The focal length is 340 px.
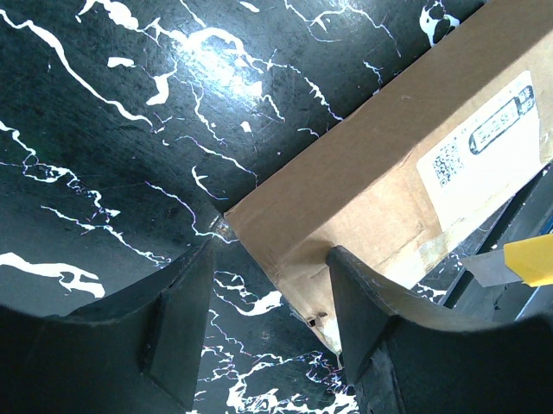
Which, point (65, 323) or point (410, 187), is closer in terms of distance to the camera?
point (65, 323)

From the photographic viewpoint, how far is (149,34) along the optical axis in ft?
0.509

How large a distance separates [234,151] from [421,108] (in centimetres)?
10.1

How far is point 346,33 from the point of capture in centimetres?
19.4

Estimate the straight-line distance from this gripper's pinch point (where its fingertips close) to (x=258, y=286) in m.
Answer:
0.087

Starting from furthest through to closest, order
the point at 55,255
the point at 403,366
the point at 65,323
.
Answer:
1. the point at 55,255
2. the point at 403,366
3. the point at 65,323

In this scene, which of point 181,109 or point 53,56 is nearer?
point 53,56

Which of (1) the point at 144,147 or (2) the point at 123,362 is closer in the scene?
(2) the point at 123,362

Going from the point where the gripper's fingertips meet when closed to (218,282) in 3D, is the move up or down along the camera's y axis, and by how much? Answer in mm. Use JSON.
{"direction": "down", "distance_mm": 27}

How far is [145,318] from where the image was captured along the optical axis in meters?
0.071

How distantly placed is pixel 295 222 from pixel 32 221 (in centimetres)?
12.7

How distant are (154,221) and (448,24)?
0.740ft

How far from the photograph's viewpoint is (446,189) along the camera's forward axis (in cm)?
16.2

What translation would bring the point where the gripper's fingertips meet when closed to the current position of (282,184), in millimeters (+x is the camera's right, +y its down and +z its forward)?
(4, -34, 37)

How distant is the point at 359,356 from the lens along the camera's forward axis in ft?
0.330

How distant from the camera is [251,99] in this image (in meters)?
0.185

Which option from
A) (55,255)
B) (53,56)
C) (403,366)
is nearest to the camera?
(403,366)

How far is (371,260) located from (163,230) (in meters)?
0.113

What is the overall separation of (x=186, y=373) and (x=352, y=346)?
0.053 metres

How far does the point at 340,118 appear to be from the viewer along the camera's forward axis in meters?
0.212

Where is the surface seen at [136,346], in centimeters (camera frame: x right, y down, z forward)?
(-2.8, 2.7, 6.6)

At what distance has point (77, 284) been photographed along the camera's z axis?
179 millimetres

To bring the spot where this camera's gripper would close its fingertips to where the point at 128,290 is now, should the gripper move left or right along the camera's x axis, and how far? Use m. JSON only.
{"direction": "left", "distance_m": 0.039}

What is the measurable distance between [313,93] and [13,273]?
0.607 ft

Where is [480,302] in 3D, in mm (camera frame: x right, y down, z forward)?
(214, 97, 352)

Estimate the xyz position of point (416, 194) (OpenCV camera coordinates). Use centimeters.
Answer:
(6.5, -0.7, 15.6)

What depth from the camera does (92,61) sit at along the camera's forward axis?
0.491 ft
